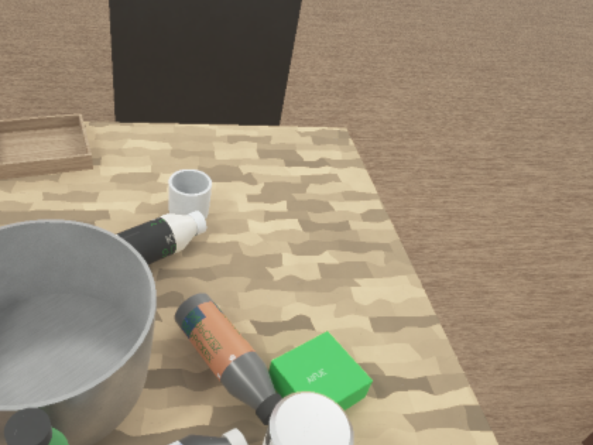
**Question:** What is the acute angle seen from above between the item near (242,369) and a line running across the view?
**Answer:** 50 degrees

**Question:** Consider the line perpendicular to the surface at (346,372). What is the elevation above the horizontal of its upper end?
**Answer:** 90 degrees

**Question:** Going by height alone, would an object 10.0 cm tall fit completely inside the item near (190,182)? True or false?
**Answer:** False

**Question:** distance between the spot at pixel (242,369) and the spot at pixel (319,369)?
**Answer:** 8.3 cm

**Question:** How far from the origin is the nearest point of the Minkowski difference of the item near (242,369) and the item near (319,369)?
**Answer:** 0.5 cm

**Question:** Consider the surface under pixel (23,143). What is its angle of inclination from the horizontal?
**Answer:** 0 degrees

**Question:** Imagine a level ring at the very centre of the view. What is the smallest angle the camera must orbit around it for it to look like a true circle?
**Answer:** 49 degrees

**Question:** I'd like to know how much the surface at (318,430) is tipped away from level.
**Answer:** 0 degrees

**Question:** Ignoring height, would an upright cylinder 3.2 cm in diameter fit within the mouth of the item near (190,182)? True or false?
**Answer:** True

